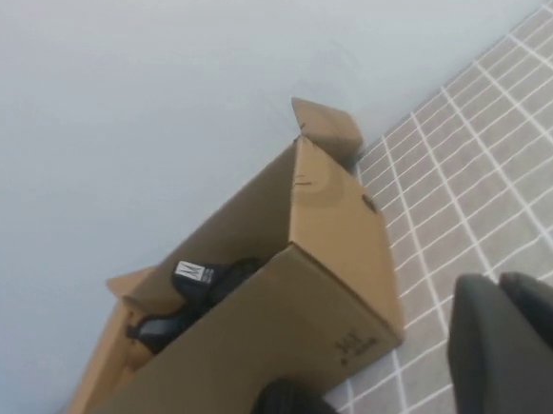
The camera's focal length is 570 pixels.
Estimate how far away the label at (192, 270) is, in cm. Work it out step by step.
Real size ≈ 3.0 cm
Edges: (176, 266), (203, 274)
Size in the image = √((203 - 176)² + (274 - 266)²) = 28 px
Depth = focal length · real size / size in the image = 570 · 3.0 / 28 = 61.1 cm
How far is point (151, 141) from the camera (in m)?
0.807
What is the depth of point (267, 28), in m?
0.717
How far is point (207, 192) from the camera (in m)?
0.849
